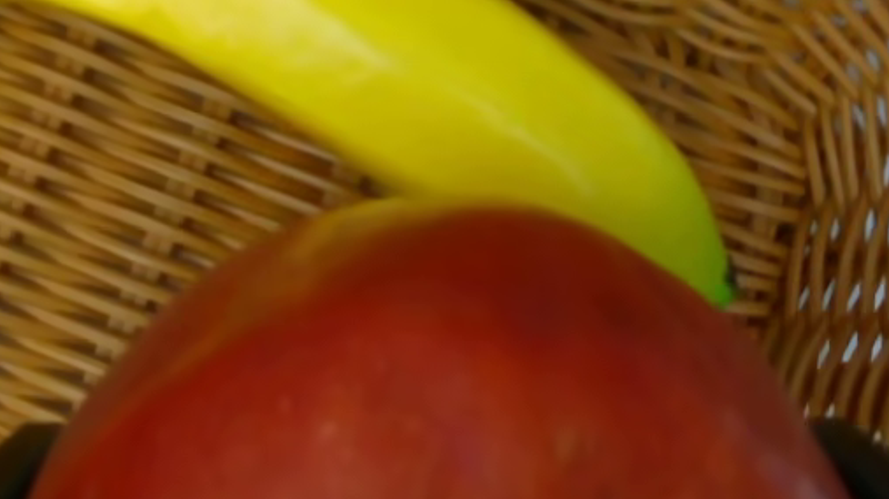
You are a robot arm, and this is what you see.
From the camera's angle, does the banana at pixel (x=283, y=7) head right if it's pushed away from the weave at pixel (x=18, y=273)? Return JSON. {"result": "yes"}
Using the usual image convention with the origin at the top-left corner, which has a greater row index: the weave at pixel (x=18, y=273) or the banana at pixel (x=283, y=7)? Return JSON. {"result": "the weave"}
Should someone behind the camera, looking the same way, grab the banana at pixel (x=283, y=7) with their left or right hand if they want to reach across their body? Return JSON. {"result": "right"}
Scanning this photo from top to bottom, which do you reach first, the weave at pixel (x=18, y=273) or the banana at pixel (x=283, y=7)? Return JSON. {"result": "the banana"}
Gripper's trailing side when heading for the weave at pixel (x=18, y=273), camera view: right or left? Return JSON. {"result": "right"}
